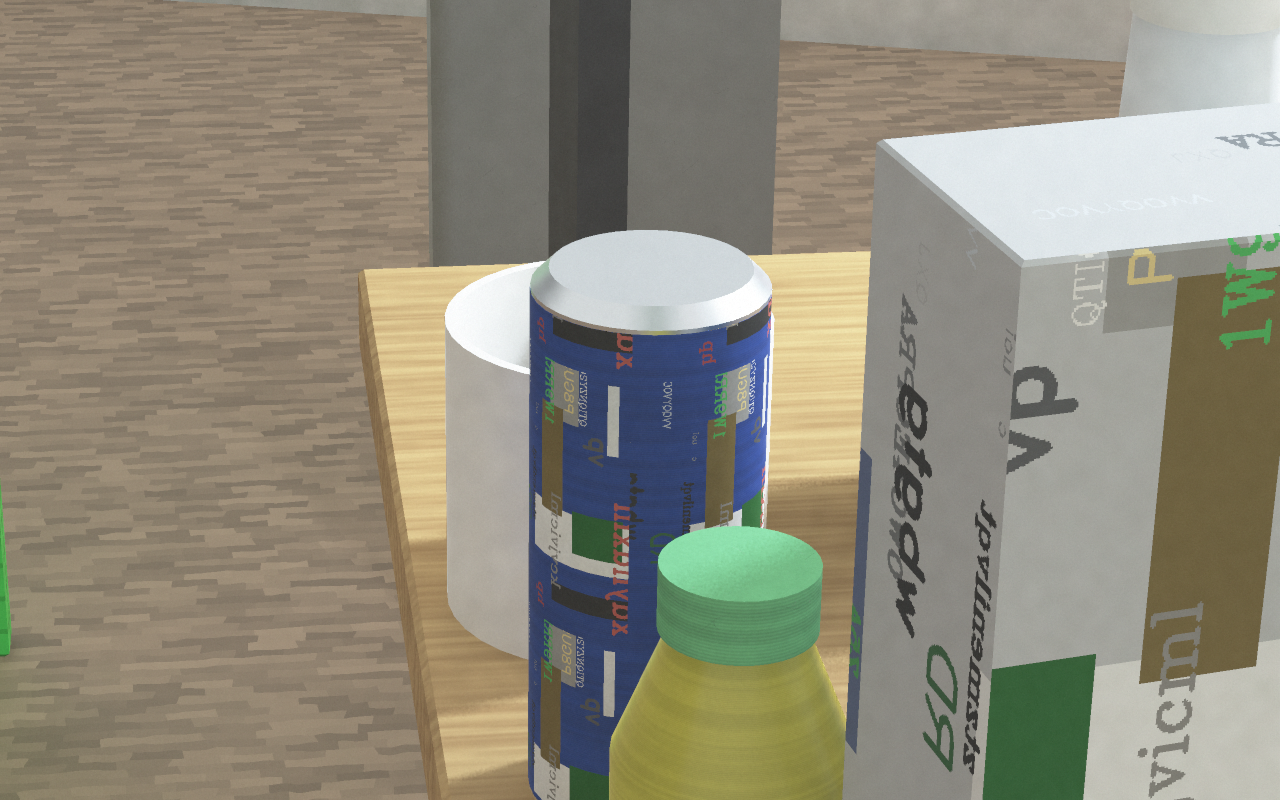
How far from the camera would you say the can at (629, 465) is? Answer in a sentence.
Its depth is about 26.2 inches.
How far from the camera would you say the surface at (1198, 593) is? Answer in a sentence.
Its depth is about 19.1 inches.
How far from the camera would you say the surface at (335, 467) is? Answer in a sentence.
Its depth is about 104.3 inches.
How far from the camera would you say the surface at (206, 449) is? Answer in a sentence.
Its depth is about 105.4 inches.
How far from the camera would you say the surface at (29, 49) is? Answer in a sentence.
Its depth is about 145.3 inches.
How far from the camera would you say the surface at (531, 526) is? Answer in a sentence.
Its depth is about 27.3 inches.
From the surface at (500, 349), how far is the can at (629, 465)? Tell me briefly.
6.4 inches or so.
